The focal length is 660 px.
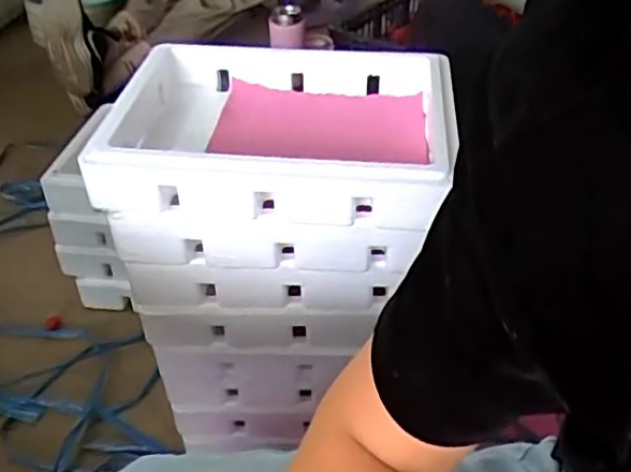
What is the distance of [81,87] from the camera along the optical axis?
1.675 metres

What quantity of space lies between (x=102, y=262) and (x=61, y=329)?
0.131 metres

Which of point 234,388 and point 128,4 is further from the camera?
point 128,4

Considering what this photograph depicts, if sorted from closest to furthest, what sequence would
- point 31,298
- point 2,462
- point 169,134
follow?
point 169,134
point 2,462
point 31,298

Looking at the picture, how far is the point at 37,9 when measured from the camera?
2011 mm

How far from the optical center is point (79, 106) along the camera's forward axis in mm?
1734

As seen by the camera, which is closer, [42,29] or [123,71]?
[123,71]

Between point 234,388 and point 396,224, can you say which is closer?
point 396,224

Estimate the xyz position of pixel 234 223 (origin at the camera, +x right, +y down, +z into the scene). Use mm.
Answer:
(-77, -12, 627)

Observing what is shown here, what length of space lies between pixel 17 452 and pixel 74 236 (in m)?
0.339

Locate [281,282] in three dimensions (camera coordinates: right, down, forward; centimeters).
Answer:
(-3.5, 4.8, 67.8)

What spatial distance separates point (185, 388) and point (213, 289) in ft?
0.581

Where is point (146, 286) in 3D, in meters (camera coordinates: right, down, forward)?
(-0.177, 0.053, 0.688)

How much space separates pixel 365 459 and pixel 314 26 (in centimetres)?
180.8

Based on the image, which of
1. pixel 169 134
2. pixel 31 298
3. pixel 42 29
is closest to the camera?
pixel 169 134

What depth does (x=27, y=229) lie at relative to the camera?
1358 millimetres

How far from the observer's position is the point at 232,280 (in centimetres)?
67.8

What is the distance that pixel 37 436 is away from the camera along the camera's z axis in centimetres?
95.4

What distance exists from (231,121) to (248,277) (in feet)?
0.570

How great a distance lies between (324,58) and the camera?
2.496 ft

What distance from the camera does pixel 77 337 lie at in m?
1.089

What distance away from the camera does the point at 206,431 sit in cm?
86.4

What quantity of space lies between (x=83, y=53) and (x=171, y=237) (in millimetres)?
1148
